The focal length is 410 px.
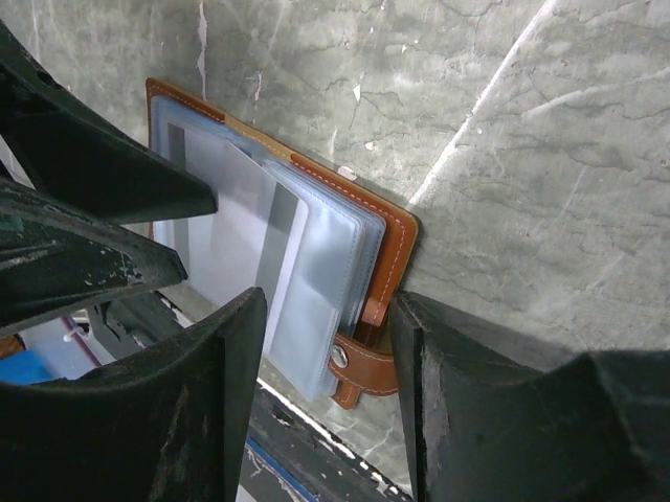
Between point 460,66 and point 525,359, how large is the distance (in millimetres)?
90

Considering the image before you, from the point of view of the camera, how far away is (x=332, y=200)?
0.14 m

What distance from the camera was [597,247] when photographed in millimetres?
106

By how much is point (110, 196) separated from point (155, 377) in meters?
0.14

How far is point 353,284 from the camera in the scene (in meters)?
0.15

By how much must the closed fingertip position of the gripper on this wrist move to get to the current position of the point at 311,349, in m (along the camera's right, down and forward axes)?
(-0.010, 0.025, 0.021)

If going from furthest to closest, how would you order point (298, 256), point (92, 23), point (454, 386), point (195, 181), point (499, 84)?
point (92, 23)
point (195, 181)
point (298, 256)
point (499, 84)
point (454, 386)

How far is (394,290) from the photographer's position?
141mm

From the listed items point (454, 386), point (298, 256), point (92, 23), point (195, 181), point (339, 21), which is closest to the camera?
point (454, 386)

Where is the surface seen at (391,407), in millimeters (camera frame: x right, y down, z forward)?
(21, 68, 176)

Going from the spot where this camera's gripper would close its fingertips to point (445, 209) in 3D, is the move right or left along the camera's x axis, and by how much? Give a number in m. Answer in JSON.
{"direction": "right", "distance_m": 0.035}

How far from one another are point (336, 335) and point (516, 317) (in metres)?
0.07

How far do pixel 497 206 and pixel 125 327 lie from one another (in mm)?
327

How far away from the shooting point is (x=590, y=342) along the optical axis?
0.375 feet

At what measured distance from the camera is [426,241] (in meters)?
0.14

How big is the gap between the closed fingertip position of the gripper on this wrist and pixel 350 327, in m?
0.02

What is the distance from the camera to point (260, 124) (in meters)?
0.17

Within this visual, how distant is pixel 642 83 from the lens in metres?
0.09

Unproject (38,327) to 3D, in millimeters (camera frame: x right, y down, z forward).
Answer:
(-432, 113, 577)

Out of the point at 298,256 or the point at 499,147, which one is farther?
the point at 298,256

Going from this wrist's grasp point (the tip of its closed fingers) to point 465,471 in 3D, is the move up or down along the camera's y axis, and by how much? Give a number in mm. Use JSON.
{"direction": "down", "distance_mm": 19}

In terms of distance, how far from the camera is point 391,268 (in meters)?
0.14

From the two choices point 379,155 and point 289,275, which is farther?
point 289,275

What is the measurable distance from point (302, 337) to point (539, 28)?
13.4cm

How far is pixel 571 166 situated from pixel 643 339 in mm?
49

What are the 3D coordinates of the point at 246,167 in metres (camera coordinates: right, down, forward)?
(-0.038, -0.032, 0.164)

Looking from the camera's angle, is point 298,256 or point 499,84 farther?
point 298,256
